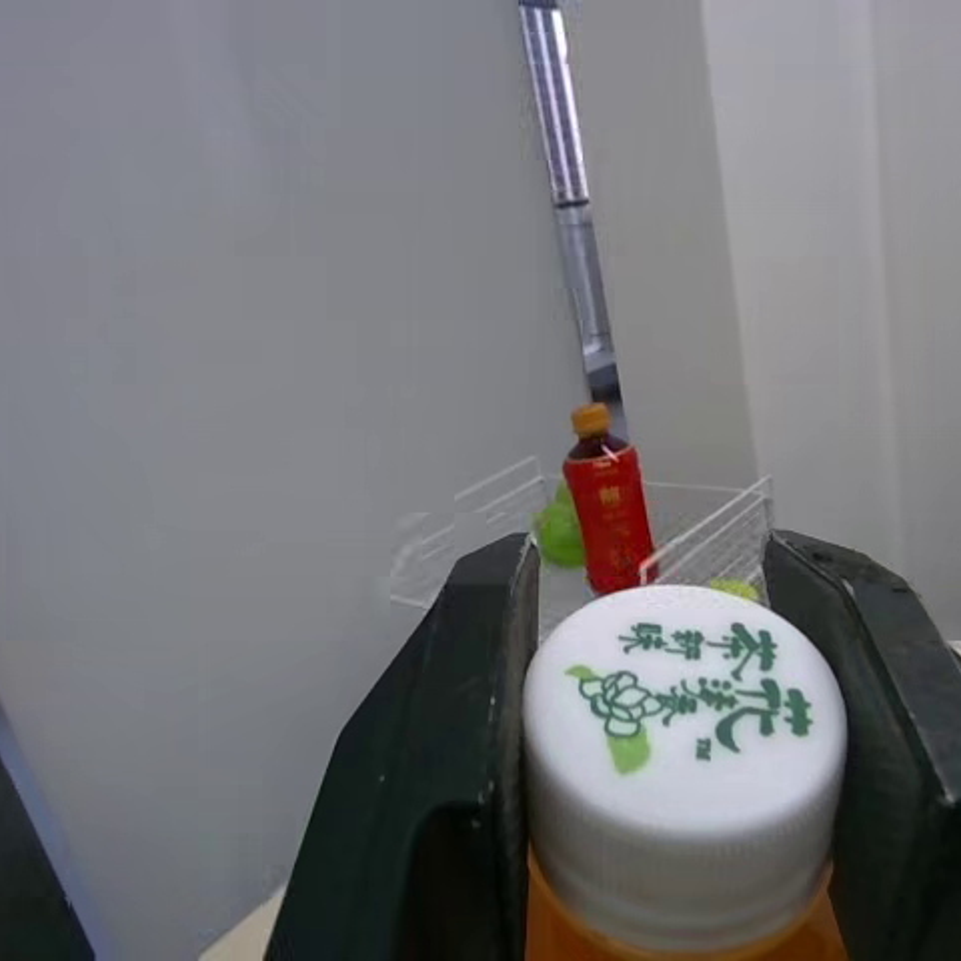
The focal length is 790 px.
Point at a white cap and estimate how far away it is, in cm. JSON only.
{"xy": [687, 715], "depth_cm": 7.1}
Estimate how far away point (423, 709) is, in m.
0.07
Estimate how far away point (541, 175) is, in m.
1.00
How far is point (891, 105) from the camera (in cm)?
92.2
